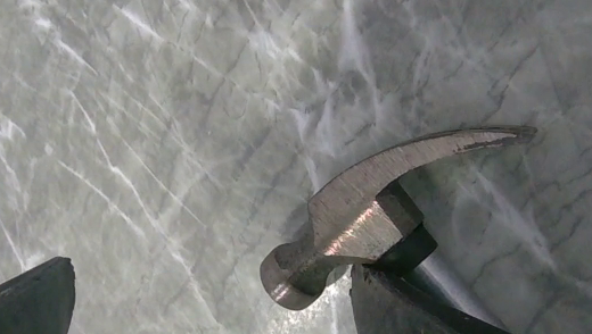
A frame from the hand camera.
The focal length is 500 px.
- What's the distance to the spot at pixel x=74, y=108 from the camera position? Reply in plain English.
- Close to 20.1 cm.
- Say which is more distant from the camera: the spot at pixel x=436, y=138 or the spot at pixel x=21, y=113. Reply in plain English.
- That's the spot at pixel x=21, y=113.
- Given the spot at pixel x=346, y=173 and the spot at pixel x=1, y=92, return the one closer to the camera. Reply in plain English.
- The spot at pixel x=346, y=173 is closer.
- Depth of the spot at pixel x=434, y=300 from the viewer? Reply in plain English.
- Roughly 11.0 cm from the viewpoint.
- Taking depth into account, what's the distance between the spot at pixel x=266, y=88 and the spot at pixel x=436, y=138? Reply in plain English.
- Best guess: 5.6 cm.
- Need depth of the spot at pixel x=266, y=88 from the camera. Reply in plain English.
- Estimated at 15.9 cm.
